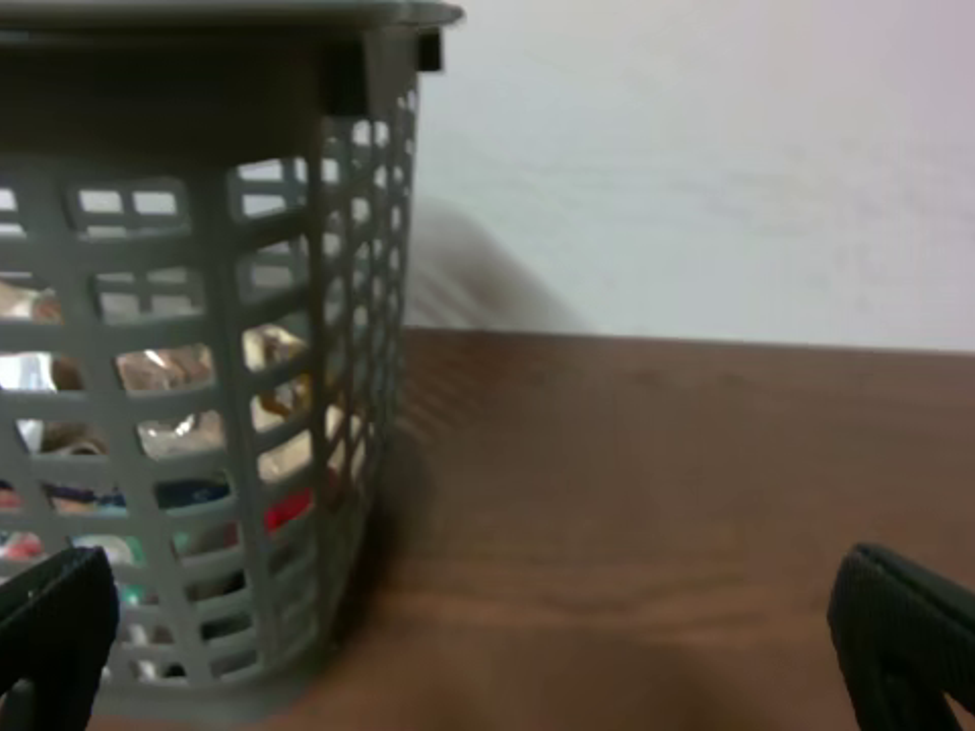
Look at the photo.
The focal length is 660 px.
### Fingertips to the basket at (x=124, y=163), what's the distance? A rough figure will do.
About 119 mm.

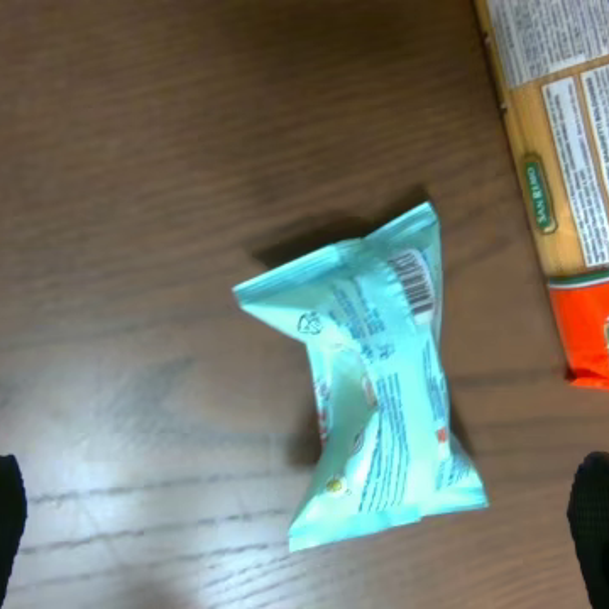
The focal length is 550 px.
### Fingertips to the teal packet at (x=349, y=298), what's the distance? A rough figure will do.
About 111 mm.

